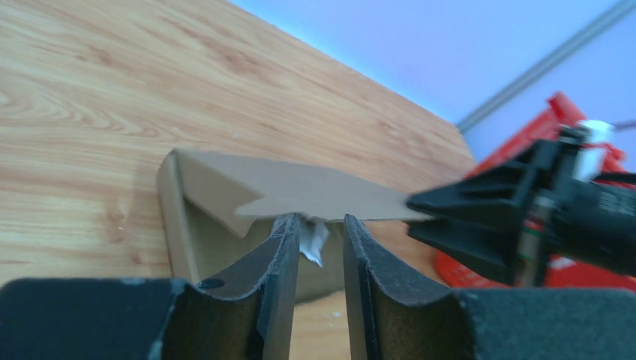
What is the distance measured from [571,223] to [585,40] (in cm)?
79.4

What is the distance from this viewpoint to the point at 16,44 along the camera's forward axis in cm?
26.9

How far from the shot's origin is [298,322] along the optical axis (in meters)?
0.287

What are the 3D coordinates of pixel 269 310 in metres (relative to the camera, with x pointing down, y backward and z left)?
(0.027, -0.069, 0.012)

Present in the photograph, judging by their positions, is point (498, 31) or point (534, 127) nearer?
point (534, 127)

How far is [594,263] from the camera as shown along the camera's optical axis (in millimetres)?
206

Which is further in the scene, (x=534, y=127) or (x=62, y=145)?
(x=534, y=127)

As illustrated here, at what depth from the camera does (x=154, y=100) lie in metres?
0.325

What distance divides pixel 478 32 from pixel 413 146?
0.307 metres

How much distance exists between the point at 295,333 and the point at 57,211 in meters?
0.204

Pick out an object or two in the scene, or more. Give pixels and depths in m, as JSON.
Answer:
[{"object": "paper box", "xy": [314, 191], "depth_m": 0.237}]

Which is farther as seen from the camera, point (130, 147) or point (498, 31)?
point (498, 31)

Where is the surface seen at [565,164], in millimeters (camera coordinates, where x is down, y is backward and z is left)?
(-13, -224, -169)

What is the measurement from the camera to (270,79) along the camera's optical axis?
0.474m

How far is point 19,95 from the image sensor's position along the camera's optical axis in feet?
0.814

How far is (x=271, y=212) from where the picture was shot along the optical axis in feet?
0.587

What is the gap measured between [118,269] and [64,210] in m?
0.056

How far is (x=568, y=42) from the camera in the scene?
30.42 inches
